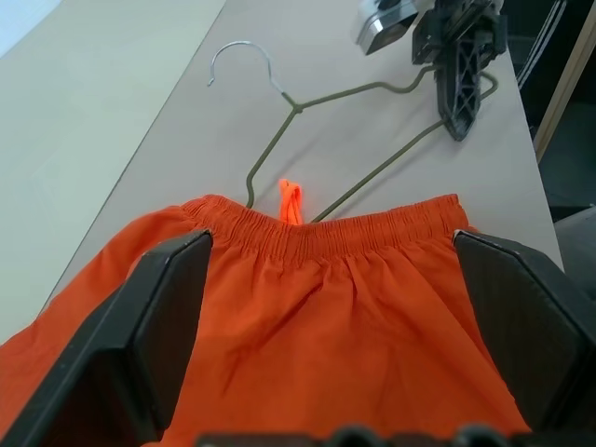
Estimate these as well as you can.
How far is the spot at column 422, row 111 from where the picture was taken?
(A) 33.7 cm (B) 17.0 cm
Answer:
A
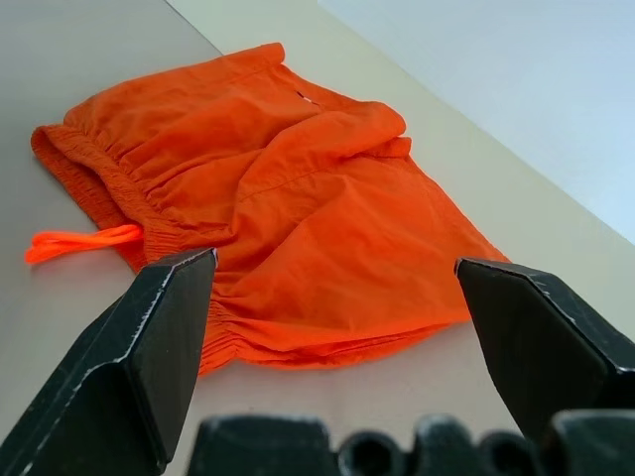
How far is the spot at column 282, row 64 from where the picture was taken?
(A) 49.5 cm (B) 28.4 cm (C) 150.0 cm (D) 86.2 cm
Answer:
A
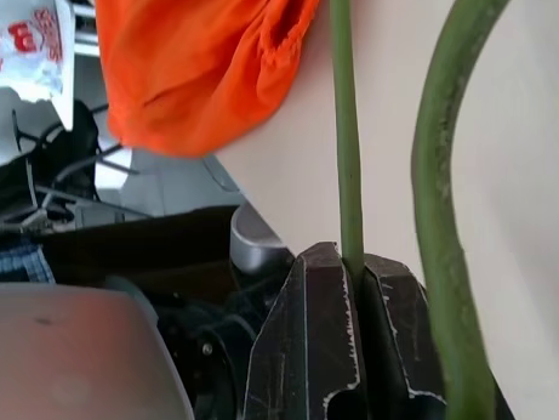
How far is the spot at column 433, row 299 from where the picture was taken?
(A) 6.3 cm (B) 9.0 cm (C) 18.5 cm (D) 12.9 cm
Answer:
A
